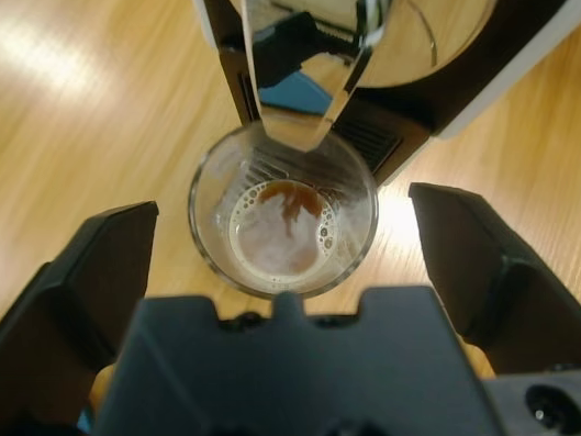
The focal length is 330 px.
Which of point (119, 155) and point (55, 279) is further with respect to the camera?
point (119, 155)

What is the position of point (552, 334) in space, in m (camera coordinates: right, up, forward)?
(0.054, -0.024, 0.068)

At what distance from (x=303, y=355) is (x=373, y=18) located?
60 mm

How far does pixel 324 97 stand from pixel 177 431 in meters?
0.07

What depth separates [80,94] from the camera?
0.25m

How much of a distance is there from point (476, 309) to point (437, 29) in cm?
6.7

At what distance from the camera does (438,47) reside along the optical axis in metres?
0.08

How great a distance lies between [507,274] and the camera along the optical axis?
7.6 cm

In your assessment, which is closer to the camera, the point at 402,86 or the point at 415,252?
the point at 402,86

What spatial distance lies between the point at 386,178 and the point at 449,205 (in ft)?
0.22

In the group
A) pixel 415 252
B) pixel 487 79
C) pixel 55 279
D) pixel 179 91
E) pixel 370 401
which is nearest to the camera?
pixel 370 401

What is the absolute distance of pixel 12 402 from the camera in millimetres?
58

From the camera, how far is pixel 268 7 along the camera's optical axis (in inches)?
2.53

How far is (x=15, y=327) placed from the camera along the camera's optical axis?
0.202ft

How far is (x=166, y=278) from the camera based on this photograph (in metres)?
0.22

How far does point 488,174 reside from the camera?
24.0 centimetres

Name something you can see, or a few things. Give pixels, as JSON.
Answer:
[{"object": "clear glass", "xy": [282, 209]}]

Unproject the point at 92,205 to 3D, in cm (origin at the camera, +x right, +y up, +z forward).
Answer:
(-14.0, 0.9, 22.7)
